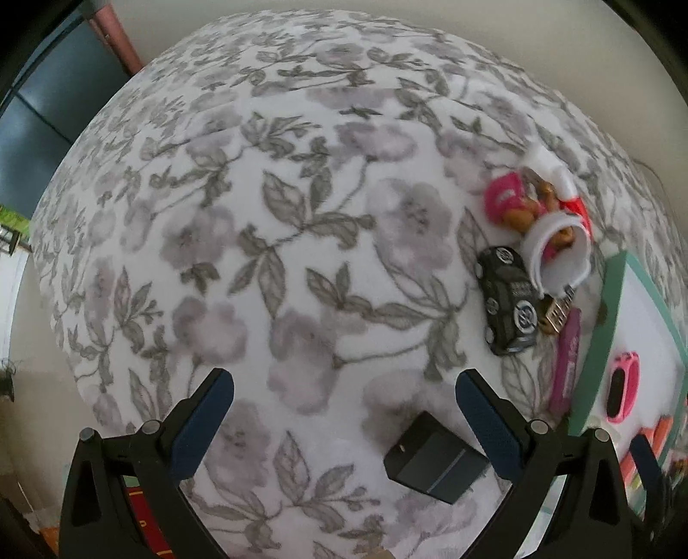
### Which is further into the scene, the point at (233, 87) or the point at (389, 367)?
the point at (233, 87)

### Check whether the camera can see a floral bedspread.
yes

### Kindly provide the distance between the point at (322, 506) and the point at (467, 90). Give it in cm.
roughly 40.6 centimeters

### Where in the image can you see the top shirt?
I can't spot any top shirt.

